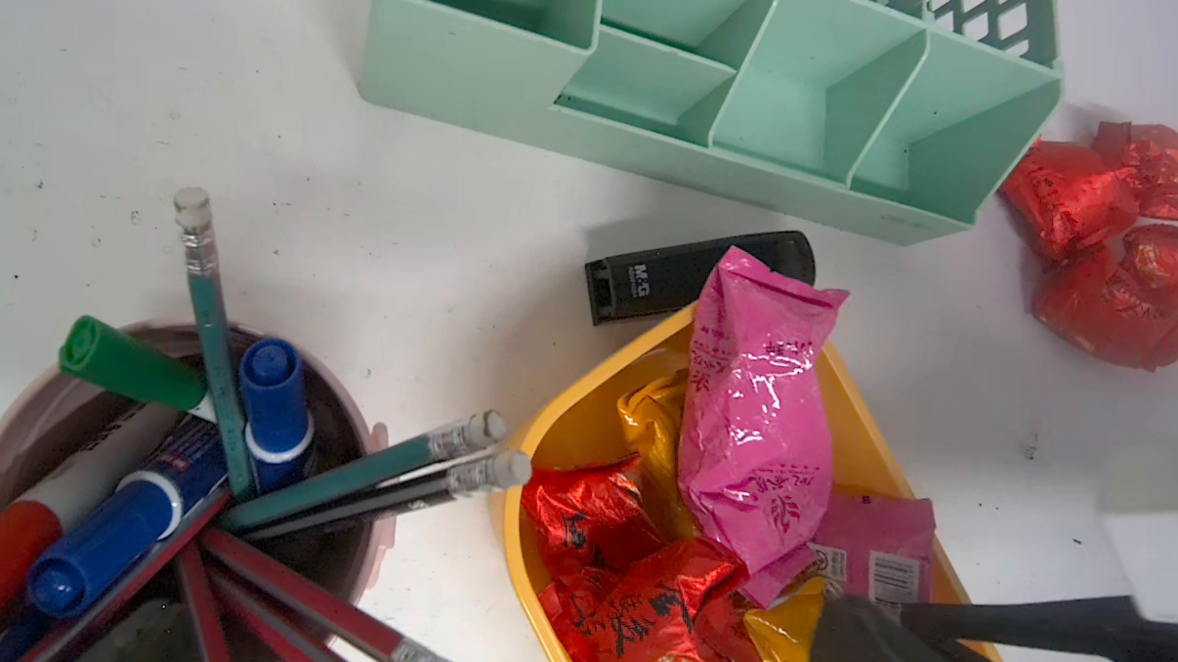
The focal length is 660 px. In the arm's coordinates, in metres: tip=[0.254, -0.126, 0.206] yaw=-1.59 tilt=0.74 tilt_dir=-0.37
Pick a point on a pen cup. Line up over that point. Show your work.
Pen cup: at (61, 409)
Spot straight below the gripper: (373, 487)
Error right in the picture ≈ -0.092 m
Error up in the picture ≈ 0.030 m
Picture right, in the arm's axes = (cos(yaw), sin(yaw)) = (cos(-1.59), sin(-1.59)) = (-0.019, -1.000)
Picture up, in the arm's axes = (-sin(yaw), cos(yaw)) = (1.000, -0.019)
Move = error right * picture right + error up * picture up = -0.092 * (-0.019, -1.000) + 0.030 * (1.000, -0.019) = (0.032, 0.091) m
New position = tip + move = (0.254, -0.126) + (0.032, 0.091) = (0.286, -0.035) m
Distance to move = sqrt(0.032^2 + 0.091^2) = 0.096 m
Lined up to begin with (within 0.02 m)? 0.096 >= 0.02, so no
